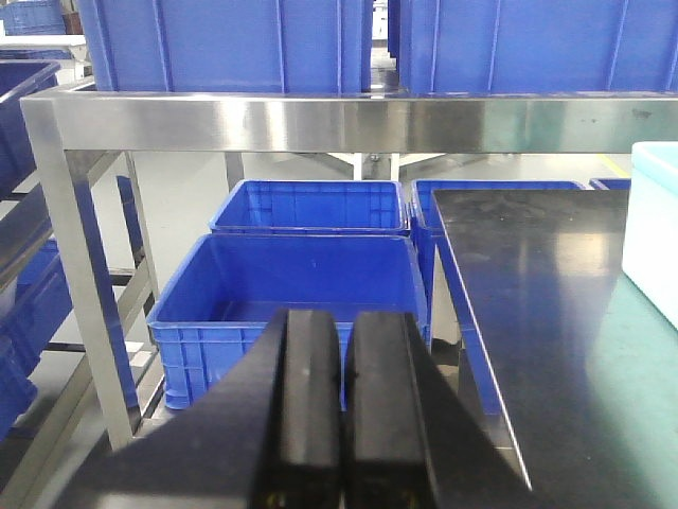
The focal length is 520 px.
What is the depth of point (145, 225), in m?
1.385
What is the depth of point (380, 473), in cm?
7.4
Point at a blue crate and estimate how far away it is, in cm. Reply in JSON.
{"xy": [234, 280], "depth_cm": 109.9}
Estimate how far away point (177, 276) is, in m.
0.897
